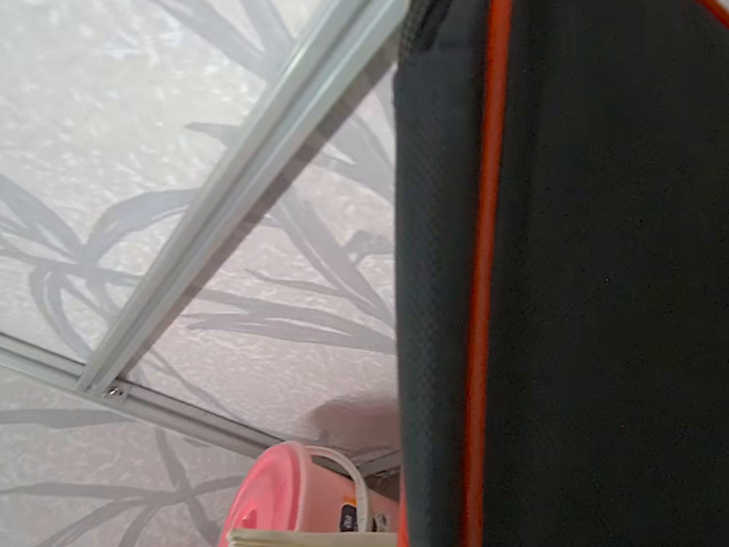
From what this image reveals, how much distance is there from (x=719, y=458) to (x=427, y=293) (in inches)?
3.38

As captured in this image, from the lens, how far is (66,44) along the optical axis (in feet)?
1.396

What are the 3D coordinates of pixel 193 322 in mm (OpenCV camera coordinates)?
(-181, 54, 691)

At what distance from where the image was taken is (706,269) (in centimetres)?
12.4

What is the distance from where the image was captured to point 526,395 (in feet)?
0.300

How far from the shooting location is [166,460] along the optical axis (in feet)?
2.860

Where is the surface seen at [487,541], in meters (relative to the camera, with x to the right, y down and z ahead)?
(0.018, 0.037, 0.082)

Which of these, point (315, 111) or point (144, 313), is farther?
point (144, 313)

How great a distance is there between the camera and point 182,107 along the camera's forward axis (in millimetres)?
442

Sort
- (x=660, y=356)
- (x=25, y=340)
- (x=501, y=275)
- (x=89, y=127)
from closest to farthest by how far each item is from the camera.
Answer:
(x=501, y=275) → (x=660, y=356) → (x=89, y=127) → (x=25, y=340)

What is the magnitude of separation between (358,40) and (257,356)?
472 millimetres

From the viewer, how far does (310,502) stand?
61.2 cm

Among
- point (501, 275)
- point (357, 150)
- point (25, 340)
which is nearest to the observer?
point (501, 275)

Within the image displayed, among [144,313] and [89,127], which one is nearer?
[89,127]

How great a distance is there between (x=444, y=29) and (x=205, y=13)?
1.043 feet

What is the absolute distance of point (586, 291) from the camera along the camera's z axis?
0.103 m

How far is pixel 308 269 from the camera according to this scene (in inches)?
22.08

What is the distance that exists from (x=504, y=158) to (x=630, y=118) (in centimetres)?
4.1

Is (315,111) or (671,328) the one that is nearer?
(671,328)

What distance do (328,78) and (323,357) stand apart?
0.400 m

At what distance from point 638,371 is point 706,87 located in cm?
6.8

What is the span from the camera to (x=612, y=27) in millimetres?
113

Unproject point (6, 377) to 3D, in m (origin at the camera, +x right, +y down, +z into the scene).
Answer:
(-0.437, 0.128, 0.819)
